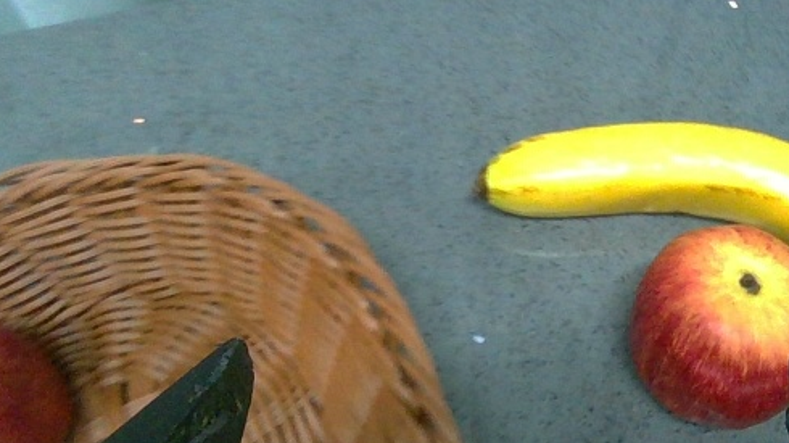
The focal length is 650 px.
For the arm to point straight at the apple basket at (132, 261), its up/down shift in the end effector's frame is 0.082 metres down.
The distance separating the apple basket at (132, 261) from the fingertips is 0.218 metres.
